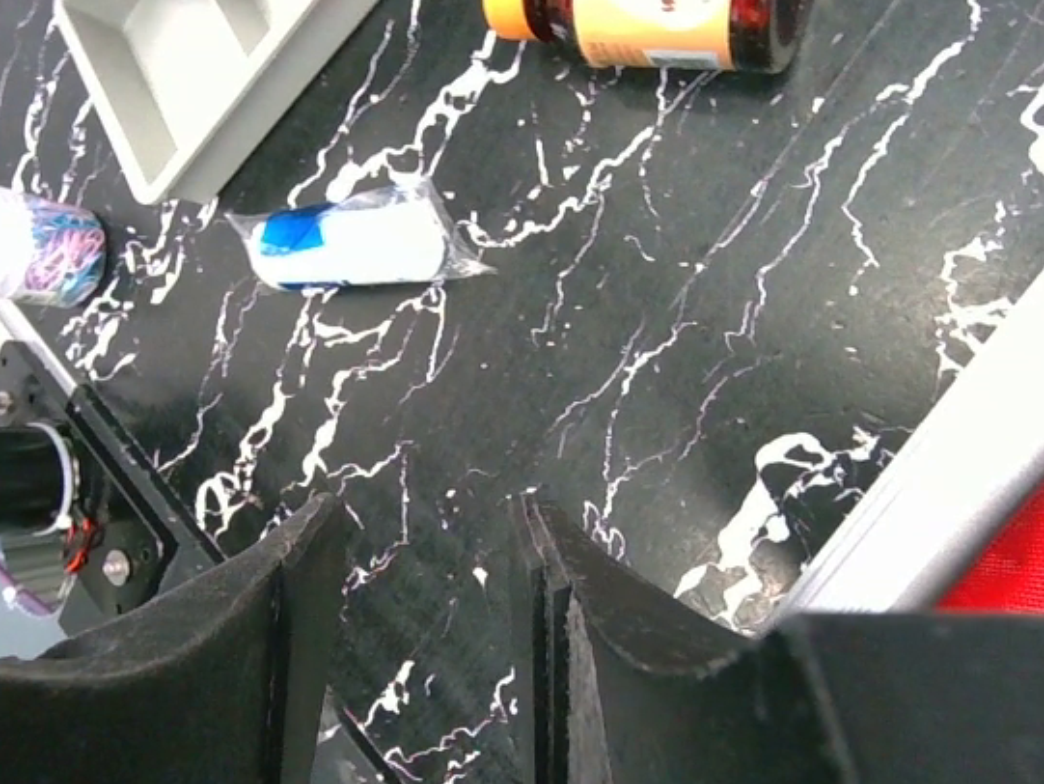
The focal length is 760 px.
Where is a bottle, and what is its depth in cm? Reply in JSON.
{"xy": [682, 8], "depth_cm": 21.4}
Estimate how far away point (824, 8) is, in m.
0.230
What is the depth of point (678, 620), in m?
0.082
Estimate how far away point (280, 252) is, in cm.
30.9
